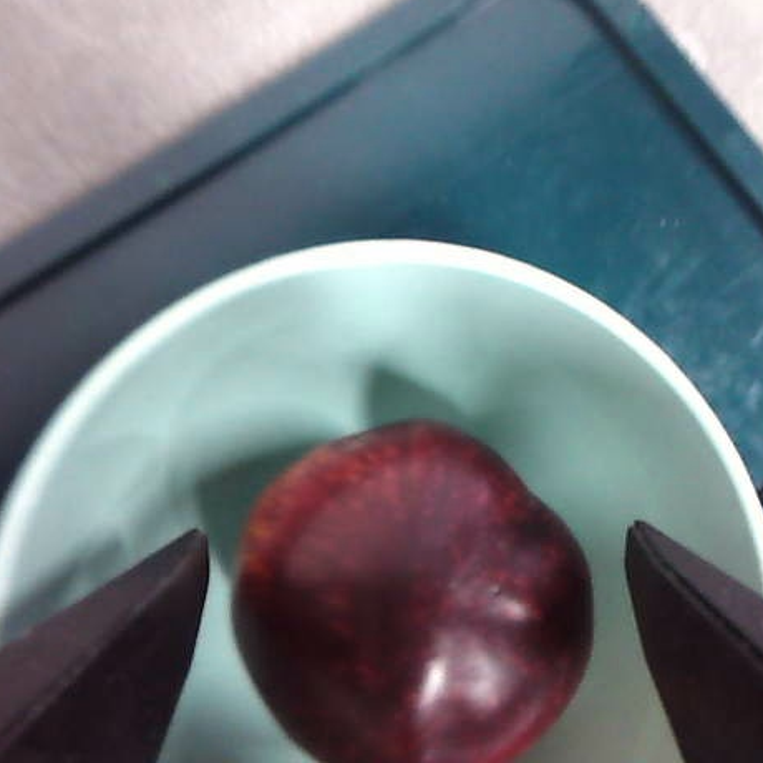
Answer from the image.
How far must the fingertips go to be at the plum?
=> 2.0 centimetres
